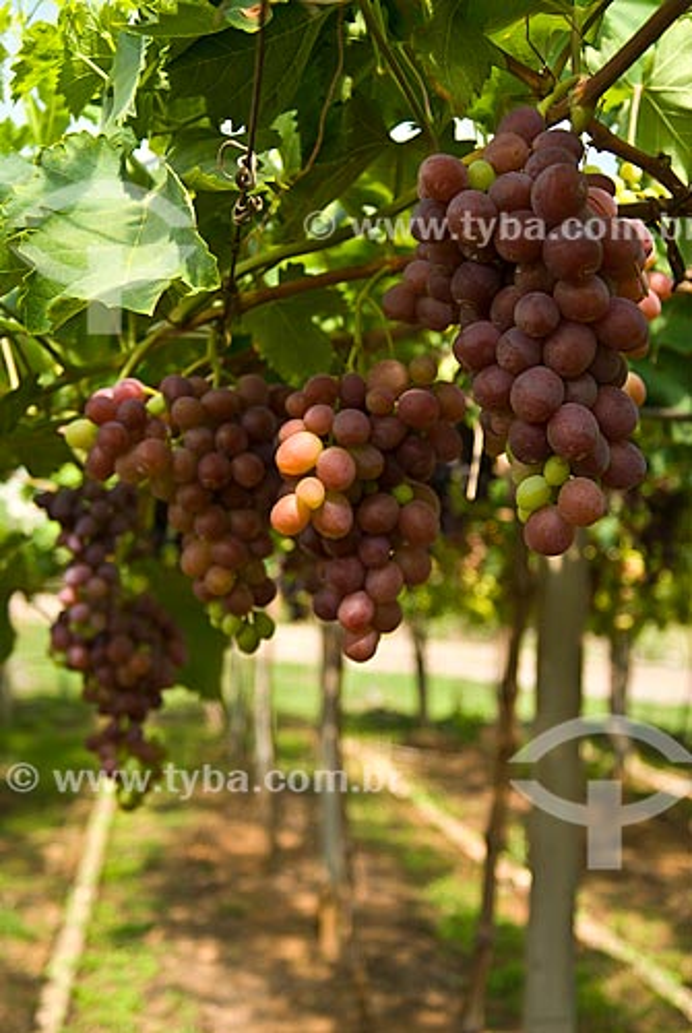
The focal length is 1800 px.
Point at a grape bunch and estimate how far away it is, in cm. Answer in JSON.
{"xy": [538, 315], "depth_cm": 73.3}
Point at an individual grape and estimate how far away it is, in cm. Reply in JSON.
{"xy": [558, 193], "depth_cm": 72.1}
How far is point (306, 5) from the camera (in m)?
0.83
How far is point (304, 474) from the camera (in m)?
0.85
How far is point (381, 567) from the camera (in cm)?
86.1
